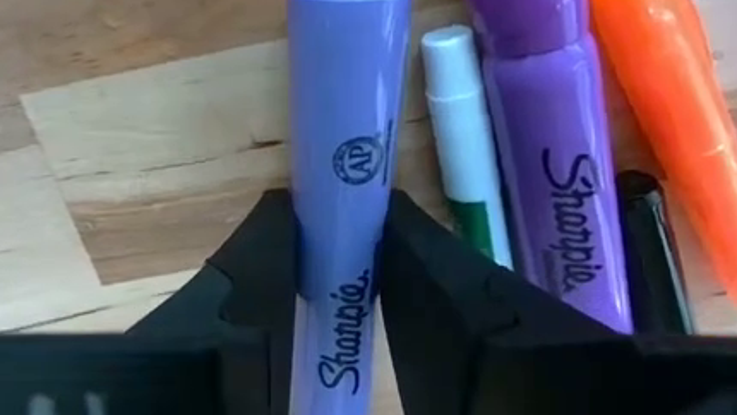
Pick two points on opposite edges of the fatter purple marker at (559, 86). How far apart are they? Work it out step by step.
Real size ~ 1.6 cm
Endpoints: (486, 95), (602, 81)
Apparent size = sqrt((602 - 486)**2 + (95 - 81)**2) = 117 px
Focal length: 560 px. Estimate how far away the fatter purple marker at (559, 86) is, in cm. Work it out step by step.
Distance = focal length * real size / apparent size = 560 * 1.6 / 117 = 7.7 cm
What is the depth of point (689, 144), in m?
0.081
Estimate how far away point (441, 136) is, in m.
0.087
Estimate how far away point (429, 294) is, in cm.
7.0
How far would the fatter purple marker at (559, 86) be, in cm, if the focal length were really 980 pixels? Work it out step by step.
Distance = focal length * real size / apparent size = 980 * 1.6 / 117 = 13.4 cm
